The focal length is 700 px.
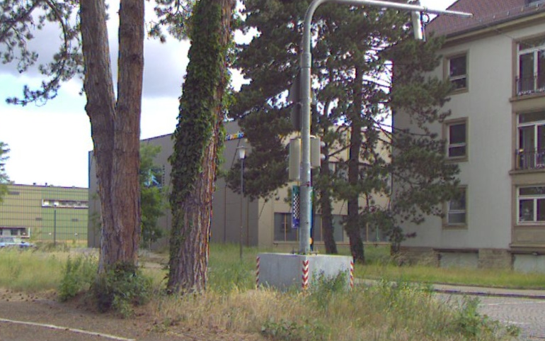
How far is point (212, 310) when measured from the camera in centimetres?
1013

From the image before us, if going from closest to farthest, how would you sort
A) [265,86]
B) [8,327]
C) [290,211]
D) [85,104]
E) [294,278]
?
1. [8,327]
2. [85,104]
3. [294,278]
4. [290,211]
5. [265,86]

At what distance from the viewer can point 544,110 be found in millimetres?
40838

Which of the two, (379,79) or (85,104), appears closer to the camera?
(85,104)

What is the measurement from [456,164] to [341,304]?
2965 cm

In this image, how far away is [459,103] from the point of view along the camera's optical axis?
40.1 metres

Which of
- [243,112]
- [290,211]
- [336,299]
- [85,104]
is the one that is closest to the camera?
[336,299]

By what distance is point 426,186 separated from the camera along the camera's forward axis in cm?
3479

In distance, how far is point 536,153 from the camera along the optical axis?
131 ft

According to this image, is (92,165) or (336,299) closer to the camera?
(336,299)

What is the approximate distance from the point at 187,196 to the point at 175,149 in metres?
0.83

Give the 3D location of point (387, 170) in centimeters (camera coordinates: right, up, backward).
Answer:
(571, -7, -3764)

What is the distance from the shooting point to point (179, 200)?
40.5ft

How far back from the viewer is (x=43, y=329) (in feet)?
29.1

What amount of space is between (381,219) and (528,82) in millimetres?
10043

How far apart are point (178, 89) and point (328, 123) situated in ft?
78.6

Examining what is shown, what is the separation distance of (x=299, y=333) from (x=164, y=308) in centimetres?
262

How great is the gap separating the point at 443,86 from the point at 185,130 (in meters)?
26.6

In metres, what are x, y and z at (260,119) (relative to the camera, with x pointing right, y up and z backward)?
(-0.72, 2.51, -36.56)

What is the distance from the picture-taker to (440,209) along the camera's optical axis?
40405 mm

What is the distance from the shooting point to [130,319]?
10.1 m

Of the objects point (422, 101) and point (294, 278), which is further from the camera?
point (422, 101)

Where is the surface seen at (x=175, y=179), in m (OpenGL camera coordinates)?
(-1.75, -0.14, -12.45)
